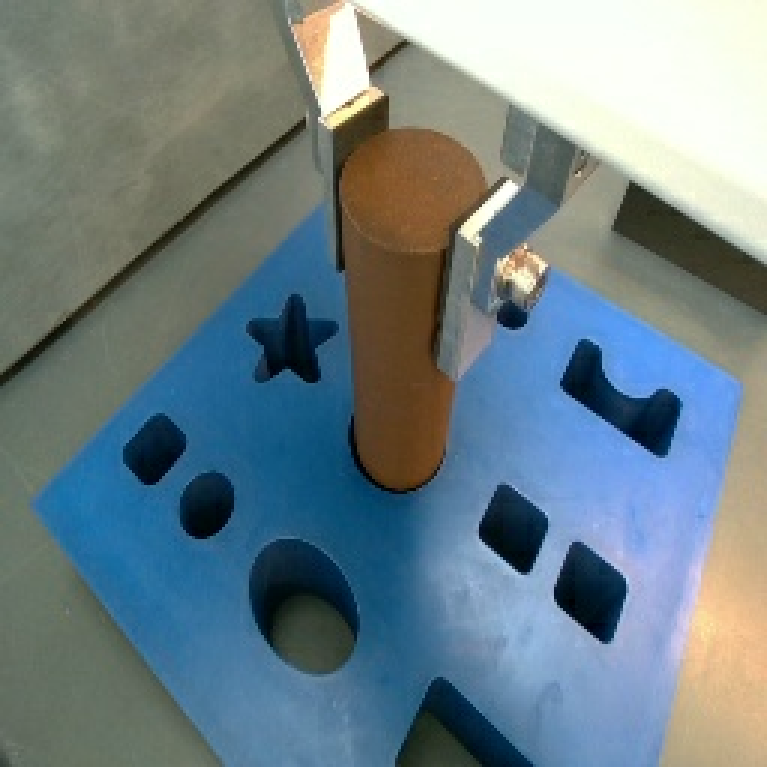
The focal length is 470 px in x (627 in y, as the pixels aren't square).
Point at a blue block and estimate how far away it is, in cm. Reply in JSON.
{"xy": [537, 597], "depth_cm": 17.6}
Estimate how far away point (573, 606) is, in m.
0.208
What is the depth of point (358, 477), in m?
0.198
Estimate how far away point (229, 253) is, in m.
0.335
